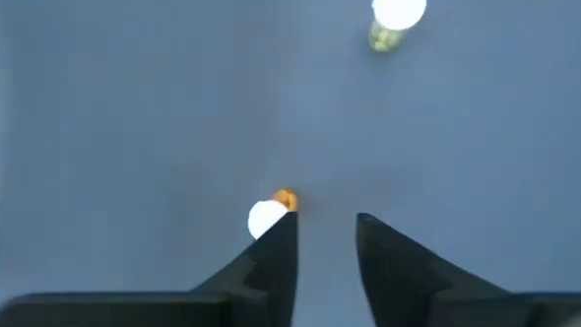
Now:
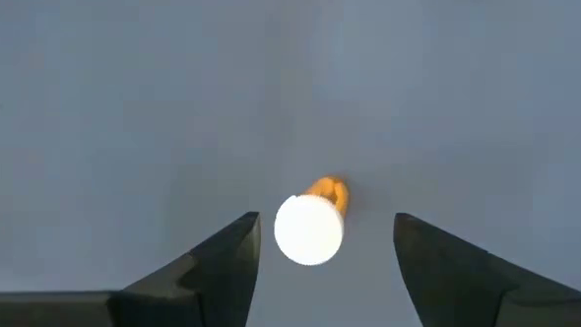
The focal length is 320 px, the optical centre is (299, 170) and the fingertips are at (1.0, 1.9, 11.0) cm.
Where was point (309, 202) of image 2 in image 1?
[271, 205]
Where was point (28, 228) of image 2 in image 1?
[33, 226]
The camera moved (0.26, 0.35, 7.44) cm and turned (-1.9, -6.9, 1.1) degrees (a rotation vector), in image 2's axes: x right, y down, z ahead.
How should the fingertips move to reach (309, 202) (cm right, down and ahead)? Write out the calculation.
Same point in image 1: (271, 205)
Lens distortion: small
Corrected for the turn = (271, 205) rotated by (1.9, 6.9, -1.1) degrees = (310, 194)
Disparity in y = 194 - 202 = -8 px, too small to triangulate
Depth: about 11.5 cm
Right of the camera = (x - centre x) * depth / focal length = (309 - 299) * 11.5 / 320 = 0.4 cm
Down from the camera = (y - centre y) * depth / focal length = (202 - 170) * 11.5 / 320 = 1.1 cm
From the fingertips = (right, down, depth) - fingertips = (0.4, 1.1, 11.5) - (1.0, 1.9, 11.0) = (-0.6, -0.8, 0.5) cm
Would the fingertips close on that exact spot? maybe
